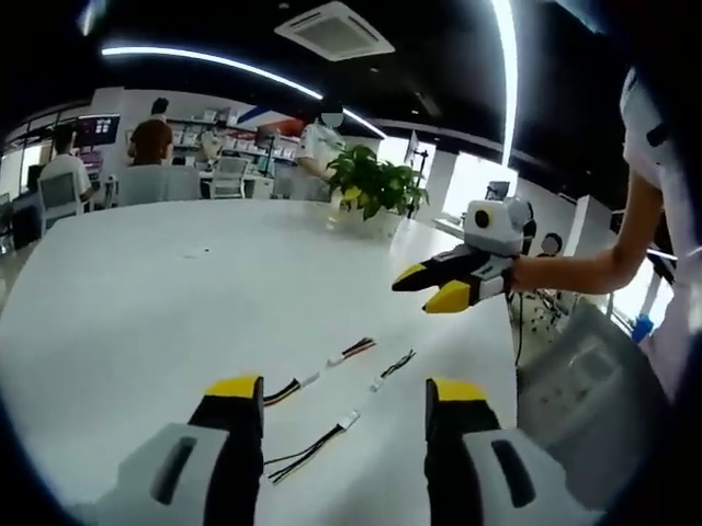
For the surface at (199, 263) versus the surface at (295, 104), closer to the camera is the surface at (199, 263).
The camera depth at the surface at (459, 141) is 4.44 metres.
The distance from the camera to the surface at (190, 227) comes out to 0.52 metres.
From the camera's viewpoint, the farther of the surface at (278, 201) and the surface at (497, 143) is the surface at (497, 143).
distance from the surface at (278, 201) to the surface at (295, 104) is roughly 5.24 metres
